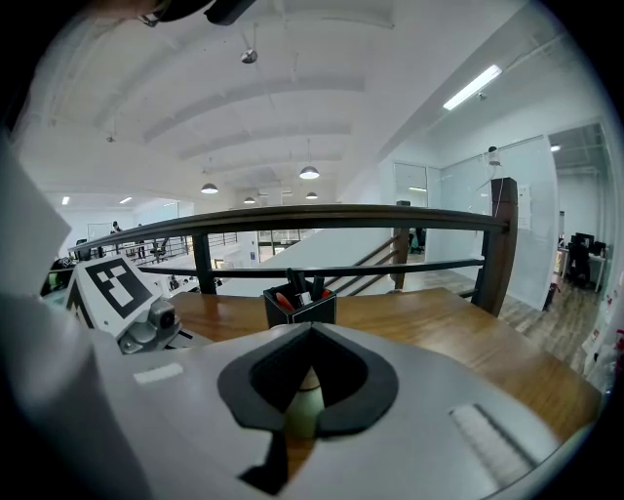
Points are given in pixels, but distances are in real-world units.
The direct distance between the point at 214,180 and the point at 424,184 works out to 7.41 m.
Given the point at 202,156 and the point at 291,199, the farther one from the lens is the point at 291,199.
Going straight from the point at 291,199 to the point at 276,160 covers 1.94 m.
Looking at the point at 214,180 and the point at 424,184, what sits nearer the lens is the point at 424,184.
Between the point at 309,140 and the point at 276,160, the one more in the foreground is the point at 309,140.
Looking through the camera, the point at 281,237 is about 6.68 m away.
